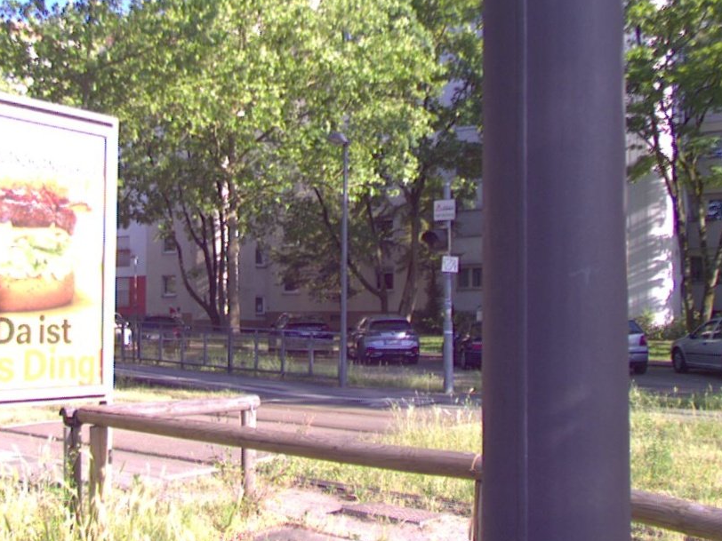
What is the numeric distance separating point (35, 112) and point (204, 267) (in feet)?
150

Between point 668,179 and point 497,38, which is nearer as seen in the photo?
point 497,38

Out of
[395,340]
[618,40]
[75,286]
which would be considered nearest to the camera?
[618,40]

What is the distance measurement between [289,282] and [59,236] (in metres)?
40.7

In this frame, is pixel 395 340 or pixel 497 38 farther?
pixel 395 340

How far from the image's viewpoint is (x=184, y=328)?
19.0 meters

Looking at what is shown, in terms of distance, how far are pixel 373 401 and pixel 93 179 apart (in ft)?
29.9

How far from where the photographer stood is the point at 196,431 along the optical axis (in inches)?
405

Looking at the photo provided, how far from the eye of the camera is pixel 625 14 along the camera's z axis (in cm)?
203

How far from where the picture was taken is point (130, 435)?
382 inches

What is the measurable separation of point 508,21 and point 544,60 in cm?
15

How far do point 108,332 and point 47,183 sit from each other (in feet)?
3.56

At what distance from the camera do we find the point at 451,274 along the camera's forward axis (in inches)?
1889

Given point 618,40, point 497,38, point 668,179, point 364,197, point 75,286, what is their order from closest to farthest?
point 618,40
point 497,38
point 75,286
point 668,179
point 364,197

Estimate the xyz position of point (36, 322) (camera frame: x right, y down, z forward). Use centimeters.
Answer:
(-211, 33, 554)

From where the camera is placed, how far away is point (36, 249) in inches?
222

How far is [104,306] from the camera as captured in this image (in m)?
5.98

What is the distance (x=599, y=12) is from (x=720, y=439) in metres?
9.13

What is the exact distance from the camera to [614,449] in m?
8.54

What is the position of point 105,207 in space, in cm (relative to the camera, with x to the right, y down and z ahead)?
(-181, -44, 610)

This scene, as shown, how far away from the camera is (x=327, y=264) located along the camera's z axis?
1839 inches

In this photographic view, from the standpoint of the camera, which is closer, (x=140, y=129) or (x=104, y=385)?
(x=104, y=385)

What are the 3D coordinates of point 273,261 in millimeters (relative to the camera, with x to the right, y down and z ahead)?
(-4973, -476, 49528)
